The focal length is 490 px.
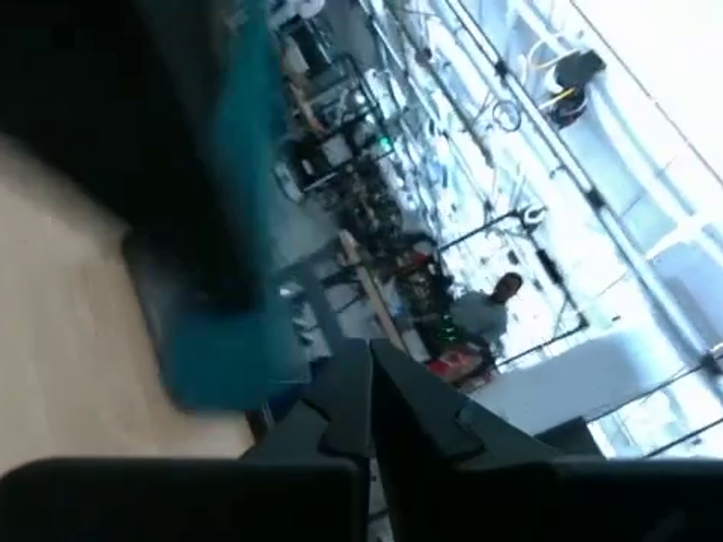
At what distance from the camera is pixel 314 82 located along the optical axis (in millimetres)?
4334

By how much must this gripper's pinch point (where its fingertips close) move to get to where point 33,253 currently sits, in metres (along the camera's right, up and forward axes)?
(-0.226, 0.031, 0.205)

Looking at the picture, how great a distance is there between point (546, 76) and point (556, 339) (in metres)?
1.969

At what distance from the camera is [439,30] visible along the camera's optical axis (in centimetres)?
426.4

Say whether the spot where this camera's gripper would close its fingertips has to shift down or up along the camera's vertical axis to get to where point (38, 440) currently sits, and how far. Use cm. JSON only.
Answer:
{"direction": "down", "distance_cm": 7.4}

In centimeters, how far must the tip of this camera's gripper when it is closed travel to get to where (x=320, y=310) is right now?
286.5

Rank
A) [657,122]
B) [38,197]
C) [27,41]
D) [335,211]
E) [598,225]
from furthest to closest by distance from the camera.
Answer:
[335,211], [598,225], [657,122], [38,197], [27,41]

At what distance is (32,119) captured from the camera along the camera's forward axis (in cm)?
6.2

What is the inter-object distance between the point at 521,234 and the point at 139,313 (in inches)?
147.78

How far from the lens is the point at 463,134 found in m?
4.118

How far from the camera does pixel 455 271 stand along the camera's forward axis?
3.778 m

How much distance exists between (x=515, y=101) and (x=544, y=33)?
0.501m

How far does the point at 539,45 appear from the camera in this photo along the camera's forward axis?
3741 millimetres

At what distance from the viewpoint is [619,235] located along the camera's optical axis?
143.40 inches

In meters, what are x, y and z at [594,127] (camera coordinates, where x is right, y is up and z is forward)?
(1.695, 1.054, 3.716)

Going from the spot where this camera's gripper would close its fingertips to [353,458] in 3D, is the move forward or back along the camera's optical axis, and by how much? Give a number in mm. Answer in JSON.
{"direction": "back", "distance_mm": 53}

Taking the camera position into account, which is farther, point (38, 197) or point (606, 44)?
point (606, 44)

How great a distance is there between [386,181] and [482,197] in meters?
0.798

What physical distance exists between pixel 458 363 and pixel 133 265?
9.475 ft

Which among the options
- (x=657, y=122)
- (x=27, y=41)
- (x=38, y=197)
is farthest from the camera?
(x=657, y=122)

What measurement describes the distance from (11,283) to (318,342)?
276.0 centimetres

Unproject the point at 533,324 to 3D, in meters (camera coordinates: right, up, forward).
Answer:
(1.260, -0.396, 3.707)

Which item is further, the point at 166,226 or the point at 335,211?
the point at 335,211

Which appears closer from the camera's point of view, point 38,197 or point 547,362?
point 38,197

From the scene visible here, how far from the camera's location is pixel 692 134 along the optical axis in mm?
3256

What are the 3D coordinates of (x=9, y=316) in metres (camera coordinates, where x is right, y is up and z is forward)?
(-0.209, -0.027, 0.270)

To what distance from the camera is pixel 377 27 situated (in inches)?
175.07
